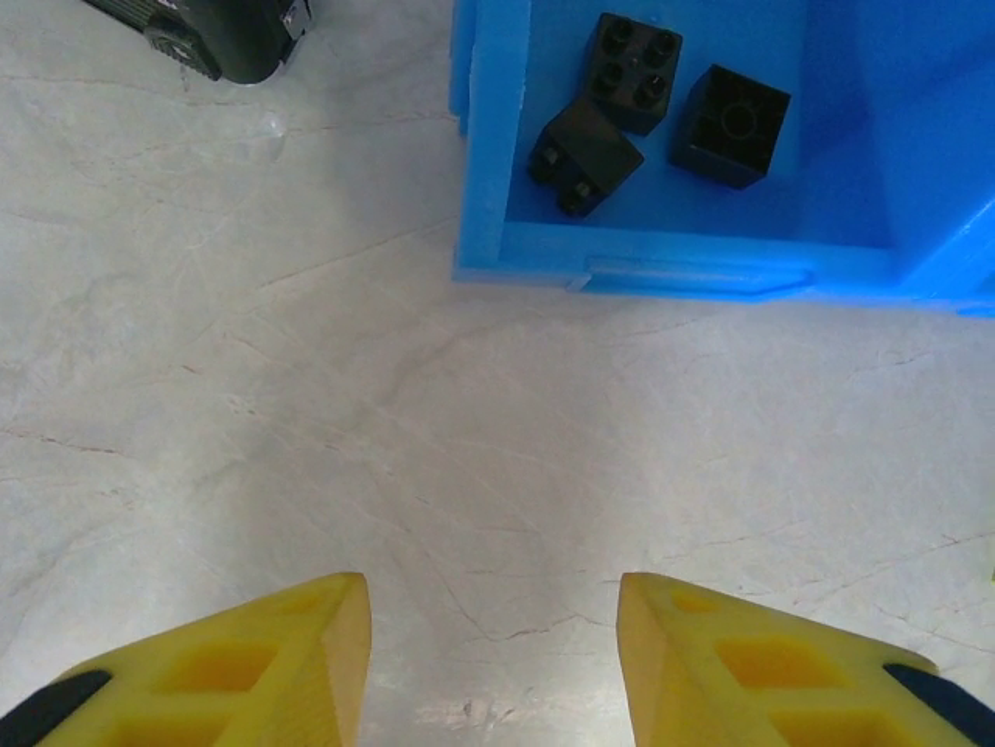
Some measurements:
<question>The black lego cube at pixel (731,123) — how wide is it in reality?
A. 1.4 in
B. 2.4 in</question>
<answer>A.</answer>
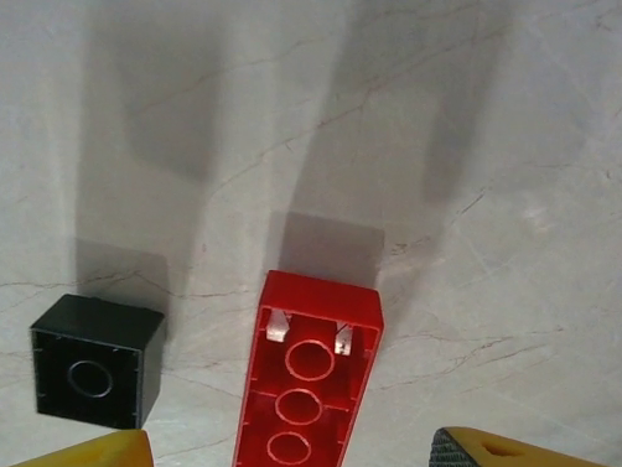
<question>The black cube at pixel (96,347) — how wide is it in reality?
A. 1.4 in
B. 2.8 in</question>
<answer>A.</answer>
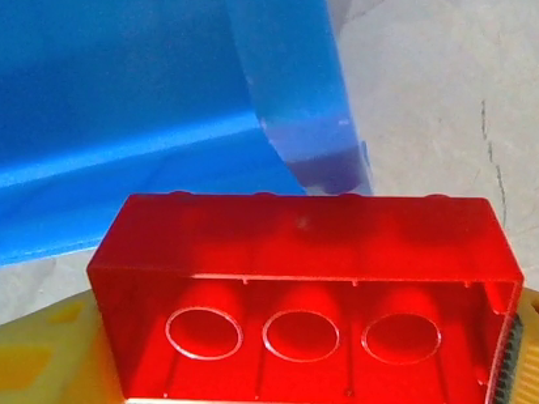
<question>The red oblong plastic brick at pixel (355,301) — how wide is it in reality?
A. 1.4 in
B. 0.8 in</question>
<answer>A.</answer>
